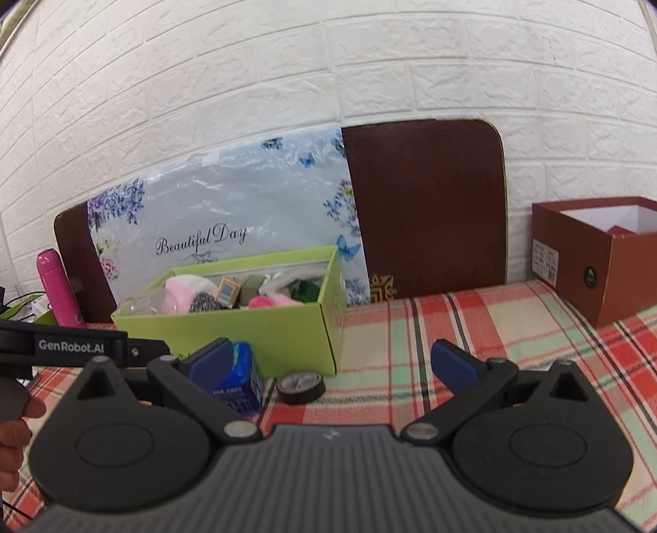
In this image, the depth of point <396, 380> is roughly twenty-eight centimetres.
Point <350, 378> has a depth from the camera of thirty centimetres.
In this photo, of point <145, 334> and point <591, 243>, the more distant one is point <145, 334>.
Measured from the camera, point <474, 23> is thirty centimetres away.
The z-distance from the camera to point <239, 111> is thirty-nine centimetres.
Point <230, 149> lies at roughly thirty-nine centimetres from the camera.
